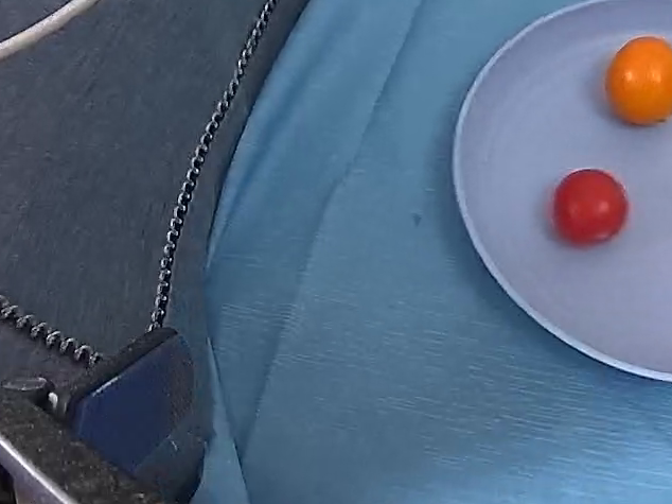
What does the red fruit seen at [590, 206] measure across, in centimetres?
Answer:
Roughly 3.1 centimetres.
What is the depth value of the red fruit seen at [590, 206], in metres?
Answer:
0.307 metres or so.
